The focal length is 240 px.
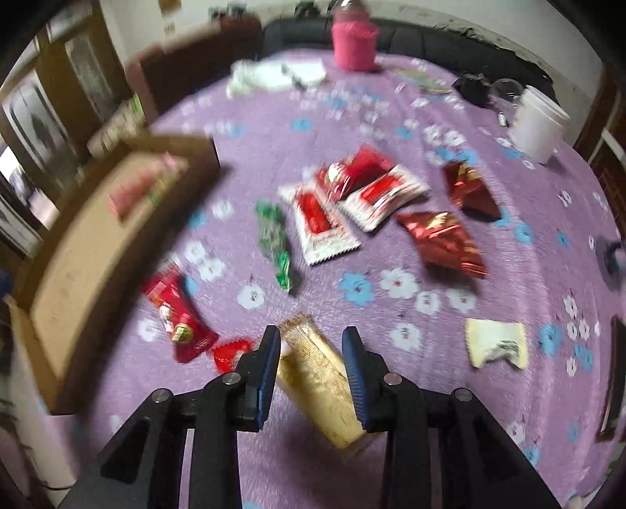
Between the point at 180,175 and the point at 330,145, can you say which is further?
the point at 330,145

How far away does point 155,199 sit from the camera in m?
0.161

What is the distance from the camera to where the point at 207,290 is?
16.3cm

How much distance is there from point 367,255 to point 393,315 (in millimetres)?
46

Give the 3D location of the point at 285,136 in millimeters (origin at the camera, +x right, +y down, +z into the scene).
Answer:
(-26, -148, 237)

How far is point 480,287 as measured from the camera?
14.7 centimetres

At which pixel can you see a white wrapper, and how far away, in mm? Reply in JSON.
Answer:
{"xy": [495, 343], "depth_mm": 110}

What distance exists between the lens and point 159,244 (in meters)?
0.186

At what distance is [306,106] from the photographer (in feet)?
0.886

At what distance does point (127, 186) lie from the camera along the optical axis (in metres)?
0.196

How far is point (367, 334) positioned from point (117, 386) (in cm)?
19.7

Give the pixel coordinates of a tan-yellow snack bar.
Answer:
[319, 376]

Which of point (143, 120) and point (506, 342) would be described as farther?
point (143, 120)

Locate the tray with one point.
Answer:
[78, 270]

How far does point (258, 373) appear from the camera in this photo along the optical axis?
83 mm

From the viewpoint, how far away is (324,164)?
8.25 inches

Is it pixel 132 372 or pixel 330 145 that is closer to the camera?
pixel 132 372

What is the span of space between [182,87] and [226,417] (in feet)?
4.886

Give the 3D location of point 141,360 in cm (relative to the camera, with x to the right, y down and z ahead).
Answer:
(-12.7, 6.8, 14.0)

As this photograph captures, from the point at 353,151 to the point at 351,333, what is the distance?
0.593 ft
